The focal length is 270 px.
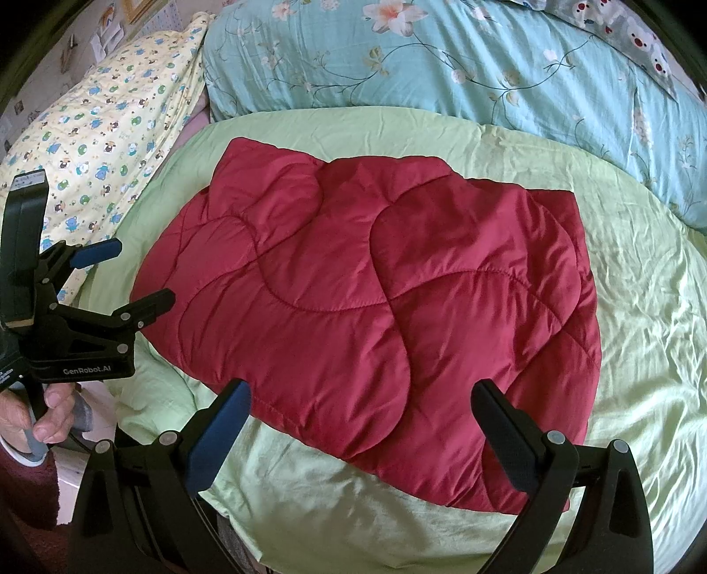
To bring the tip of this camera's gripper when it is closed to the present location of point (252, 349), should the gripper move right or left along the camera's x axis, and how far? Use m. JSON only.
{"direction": "left", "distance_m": 0.077}

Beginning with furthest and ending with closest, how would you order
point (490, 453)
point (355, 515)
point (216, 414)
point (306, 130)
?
point (306, 130)
point (355, 515)
point (490, 453)
point (216, 414)

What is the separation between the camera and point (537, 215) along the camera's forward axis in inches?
8.30

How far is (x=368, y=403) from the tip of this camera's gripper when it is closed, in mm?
42

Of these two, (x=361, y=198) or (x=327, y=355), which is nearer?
(x=327, y=355)

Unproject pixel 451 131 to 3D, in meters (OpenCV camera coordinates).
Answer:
(0.177, -0.327, 0.430)

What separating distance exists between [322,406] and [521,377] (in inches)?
5.44

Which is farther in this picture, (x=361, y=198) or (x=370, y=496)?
(x=361, y=198)

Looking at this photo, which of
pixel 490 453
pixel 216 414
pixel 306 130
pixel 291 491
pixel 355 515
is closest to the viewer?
pixel 216 414

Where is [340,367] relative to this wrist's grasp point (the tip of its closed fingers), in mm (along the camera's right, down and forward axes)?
(-12, 5, 43)

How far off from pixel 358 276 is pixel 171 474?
172mm

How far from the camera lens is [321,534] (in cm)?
19.0

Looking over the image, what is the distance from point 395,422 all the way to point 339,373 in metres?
0.047

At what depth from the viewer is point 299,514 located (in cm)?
20.6

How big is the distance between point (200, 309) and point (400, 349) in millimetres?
173

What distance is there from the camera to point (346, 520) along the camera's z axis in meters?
0.192

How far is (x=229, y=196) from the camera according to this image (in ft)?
0.924

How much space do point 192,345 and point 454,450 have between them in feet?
0.715

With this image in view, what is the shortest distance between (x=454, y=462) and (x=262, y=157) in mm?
370

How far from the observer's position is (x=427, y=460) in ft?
0.481

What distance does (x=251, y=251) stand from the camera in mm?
244

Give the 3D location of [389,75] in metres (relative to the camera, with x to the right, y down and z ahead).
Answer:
(0.062, -0.451, 0.402)

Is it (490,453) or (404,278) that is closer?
(490,453)

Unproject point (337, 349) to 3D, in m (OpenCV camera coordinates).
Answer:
(-0.014, 0.030, 0.178)

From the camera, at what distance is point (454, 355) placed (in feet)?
0.545

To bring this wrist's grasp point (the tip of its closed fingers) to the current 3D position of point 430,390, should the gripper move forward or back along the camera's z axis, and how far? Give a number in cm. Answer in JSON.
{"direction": "forward", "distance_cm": 3.0}

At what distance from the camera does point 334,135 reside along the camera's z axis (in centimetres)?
46.3
